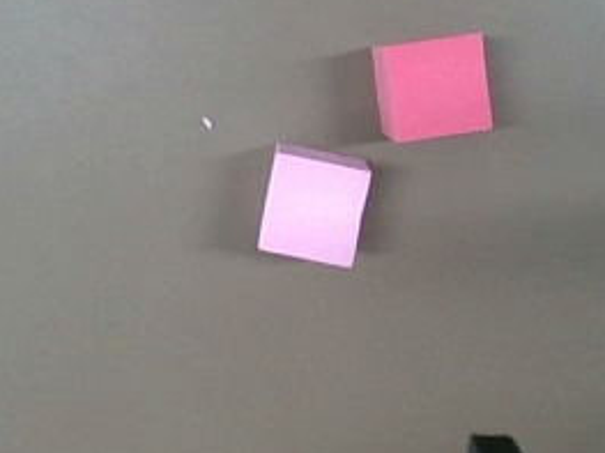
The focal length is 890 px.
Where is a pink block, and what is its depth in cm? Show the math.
Location: (318, 189)
Edges: (304, 259), (325, 153)
Span in the image = sqrt((325 - 304)**2 + (259 - 153)**2) = 108 px
Physical span ~ 6.8 cm
Depth = focal length * physical span / span in the image = 890 * 6.8 / 108 = 56.0 cm
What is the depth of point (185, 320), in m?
0.62
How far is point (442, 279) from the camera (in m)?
0.62
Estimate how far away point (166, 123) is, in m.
0.61
